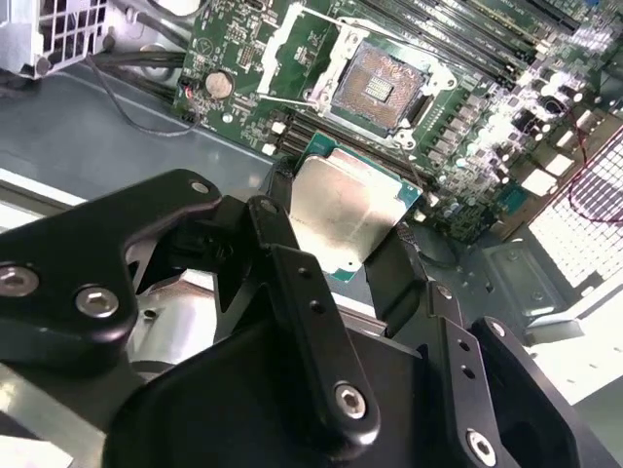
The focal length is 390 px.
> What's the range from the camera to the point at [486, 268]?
About 12.4 in from the camera.
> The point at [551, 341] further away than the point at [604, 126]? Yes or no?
No
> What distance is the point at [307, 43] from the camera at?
11.1 in or so.
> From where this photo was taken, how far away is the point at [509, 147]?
Close to 12.7 in.
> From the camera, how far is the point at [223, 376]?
About 2.6 in from the camera.
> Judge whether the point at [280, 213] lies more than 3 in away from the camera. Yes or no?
Yes
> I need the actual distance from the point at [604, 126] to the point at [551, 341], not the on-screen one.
They're about 6.7 in apart.
